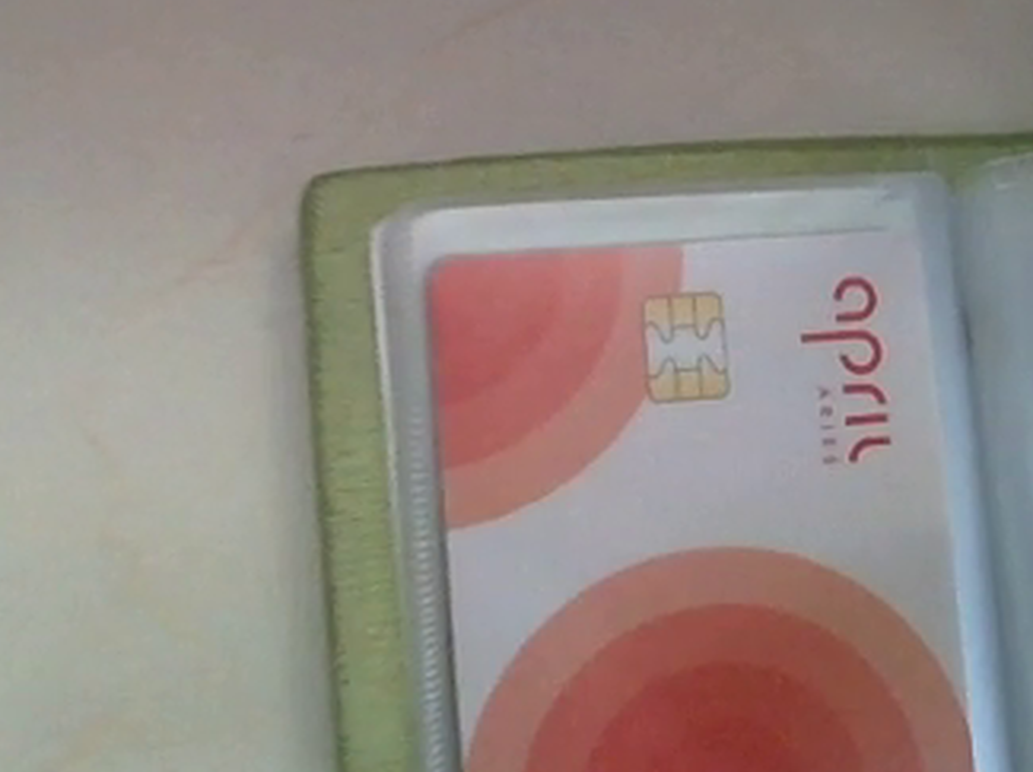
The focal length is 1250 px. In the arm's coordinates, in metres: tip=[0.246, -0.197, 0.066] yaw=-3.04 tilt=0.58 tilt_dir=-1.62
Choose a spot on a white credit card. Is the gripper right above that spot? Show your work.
White credit card: at (723, 694)
Going straight down, the gripper lands at: (500, 617)
Error right in the image ~ 0.024 m
Error up in the image ~ -0.009 m
Image right, in the arm's axes = (cos(yaw), sin(yaw)) = (cos(-3.04), sin(-3.04)) = (-0.995, -0.101)
Image up, in the arm's axes = (-sin(yaw), cos(yaw)) = (0.101, -0.995)
Move = error right * image right + error up * image up = 0.024 * (-0.995, -0.101) + (-0.009) * (0.101, -0.995) = (-0.025, 0.007) m
Target = tip + move = (0.246, -0.197) + (-0.025, 0.007) = (0.221, -0.190) m
Length of the move = sqrt((-0.025)**2 + 0.007**2) = 0.026 m
Lined up (within 0.02 m)? 0.026 >= 0.02, so no
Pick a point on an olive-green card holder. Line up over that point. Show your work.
Olive-green card holder: at (332, 538)
Going straight down, the gripper lands at: (500, 617)
Error right in the image ~ -0.018 m
Error up in the image ~ 0.008 m
Image right, in the arm's axes = (cos(yaw), sin(yaw)) = (cos(-3.04), sin(-3.04)) = (-0.995, -0.101)
Image up, in the arm's axes = (-sin(yaw), cos(yaw)) = (0.101, -0.995)
Move = error right * image right + error up * image up = -0.018 * (-0.995, -0.101) + 0.008 * (0.101, -0.995) = (0.019, -0.006) m
Target = tip + move = (0.246, -0.197) + (0.019, -0.006) = (0.265, -0.203) m
Length of the move = sqrt(0.019**2 + (-0.006)**2) = 0.01992 m
Lined up before moving (within 0.02 m)? 0.01992 < 0.02, so yes
